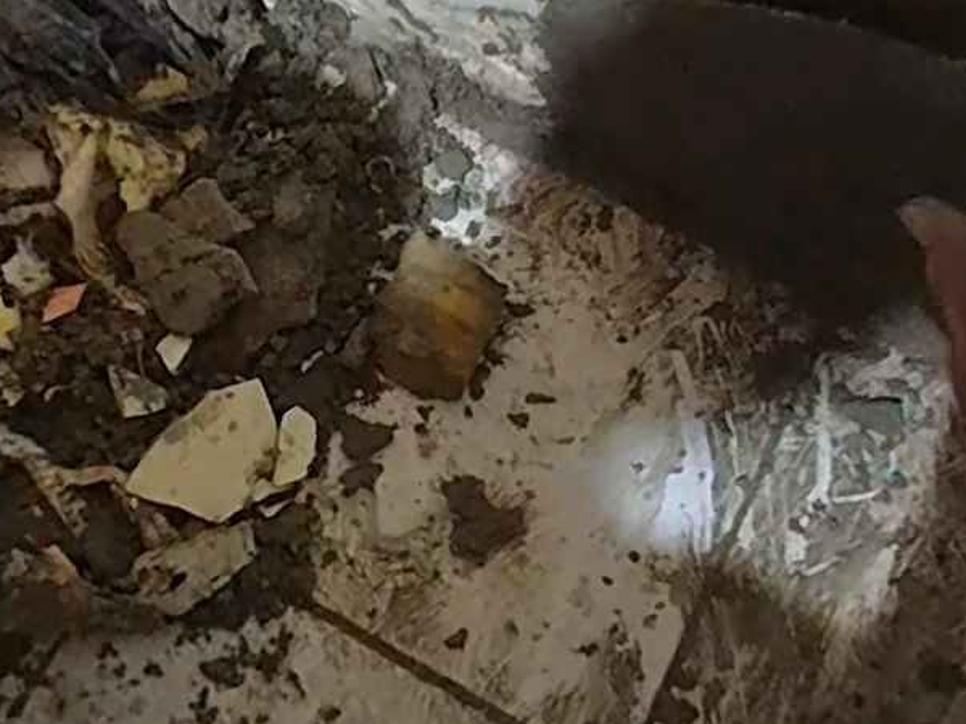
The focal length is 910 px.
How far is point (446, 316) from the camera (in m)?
0.50
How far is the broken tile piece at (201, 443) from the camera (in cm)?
49.0
